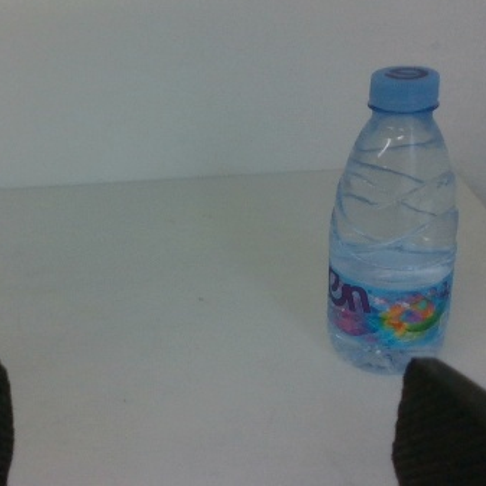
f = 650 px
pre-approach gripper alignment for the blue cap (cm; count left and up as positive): [-10.3, 2.6]
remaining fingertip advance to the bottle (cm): 21.5
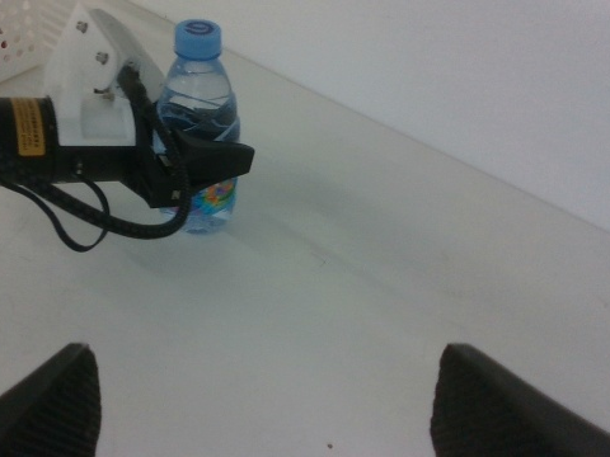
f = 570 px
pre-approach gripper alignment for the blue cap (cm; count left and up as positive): [3.6, 6.1]
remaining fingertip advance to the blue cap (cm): 29.5
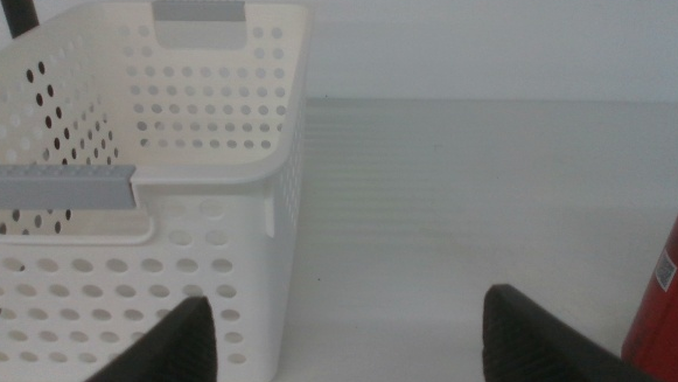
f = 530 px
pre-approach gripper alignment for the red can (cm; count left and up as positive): [-16.6, -10.2]
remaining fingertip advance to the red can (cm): 12.6
